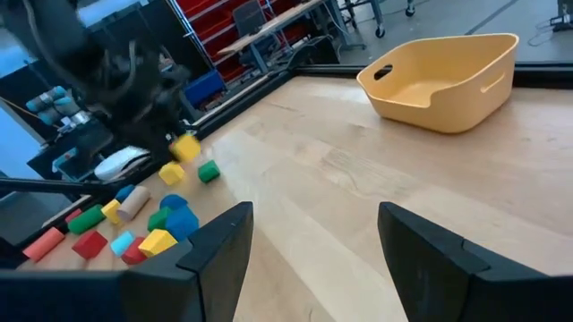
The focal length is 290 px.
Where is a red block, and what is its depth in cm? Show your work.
Pixel: (90, 244)
Edges: (80, 236), (99, 252)
Size in pixels = √((99 - 80)² + (252 - 236)²) = 25 px
True size ≈ 4.0 cm
Depth = focal length × true size / size in pixels = 290 × 4.0 / 25 = 46.4 cm
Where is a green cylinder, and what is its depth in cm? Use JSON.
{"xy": [90, 218], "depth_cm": 53.9}
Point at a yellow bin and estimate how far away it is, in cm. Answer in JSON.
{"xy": [431, 80], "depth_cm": 38.3}
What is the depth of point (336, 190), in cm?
31.2
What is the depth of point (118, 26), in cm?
323.4
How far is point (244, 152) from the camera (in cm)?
50.6
